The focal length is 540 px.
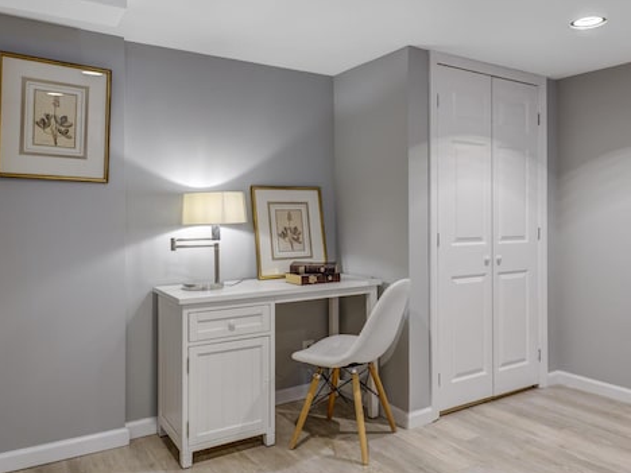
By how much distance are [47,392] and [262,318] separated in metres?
1.17

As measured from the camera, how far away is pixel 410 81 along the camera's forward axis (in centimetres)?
320

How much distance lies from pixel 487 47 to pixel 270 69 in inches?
57.6

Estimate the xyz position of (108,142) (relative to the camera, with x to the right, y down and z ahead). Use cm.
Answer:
(-116, -54, 311)

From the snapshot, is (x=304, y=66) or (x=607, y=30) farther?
(x=304, y=66)

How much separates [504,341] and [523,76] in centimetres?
191

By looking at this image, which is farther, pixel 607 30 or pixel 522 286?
pixel 522 286

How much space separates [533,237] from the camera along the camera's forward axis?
3845 millimetres

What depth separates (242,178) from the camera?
11.9 ft

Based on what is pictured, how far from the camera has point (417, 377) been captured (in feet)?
10.8

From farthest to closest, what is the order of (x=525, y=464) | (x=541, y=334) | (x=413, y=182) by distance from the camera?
1. (x=541, y=334)
2. (x=413, y=182)
3. (x=525, y=464)

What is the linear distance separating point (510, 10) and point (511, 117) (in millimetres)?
1181

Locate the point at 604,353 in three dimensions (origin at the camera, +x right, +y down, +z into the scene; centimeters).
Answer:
(206, 84, 368)

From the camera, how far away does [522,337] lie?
3793 millimetres

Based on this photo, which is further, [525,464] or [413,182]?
[413,182]

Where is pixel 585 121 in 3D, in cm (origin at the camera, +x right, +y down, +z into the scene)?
(198, -84, 375)

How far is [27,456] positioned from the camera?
2.92 metres

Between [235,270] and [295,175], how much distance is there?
31.4 inches

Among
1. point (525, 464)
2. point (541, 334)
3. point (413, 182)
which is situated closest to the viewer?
point (525, 464)

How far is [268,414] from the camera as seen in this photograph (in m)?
3.06

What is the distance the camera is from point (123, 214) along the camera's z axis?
3174 mm

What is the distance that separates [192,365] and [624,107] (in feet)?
10.6

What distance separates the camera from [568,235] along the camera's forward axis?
12.8ft
